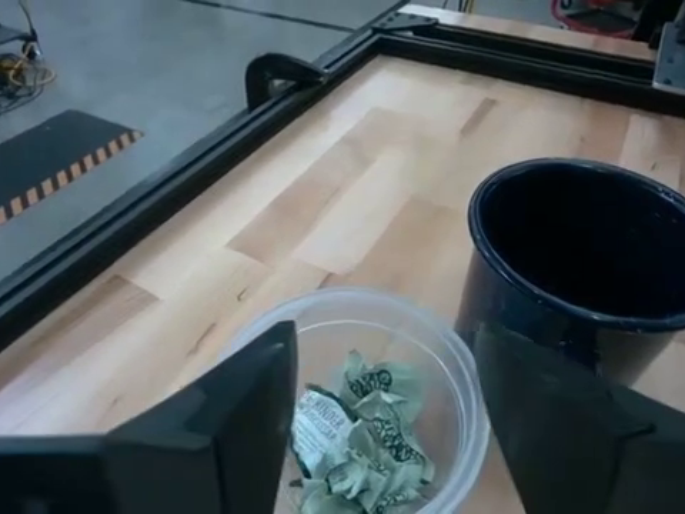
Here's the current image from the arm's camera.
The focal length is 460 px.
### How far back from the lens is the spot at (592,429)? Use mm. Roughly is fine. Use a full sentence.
The spot at (592,429) is at a depth of 64mm.

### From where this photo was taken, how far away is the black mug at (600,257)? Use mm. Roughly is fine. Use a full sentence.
The black mug at (600,257) sits 244mm from the camera.

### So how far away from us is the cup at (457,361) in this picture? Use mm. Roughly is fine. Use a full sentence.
In camera coordinates, the cup at (457,361) has a depth of 196mm.

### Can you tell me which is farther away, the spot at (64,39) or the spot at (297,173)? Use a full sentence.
Measured from the camera, the farther of the spot at (64,39) and the spot at (297,173) is the spot at (64,39).

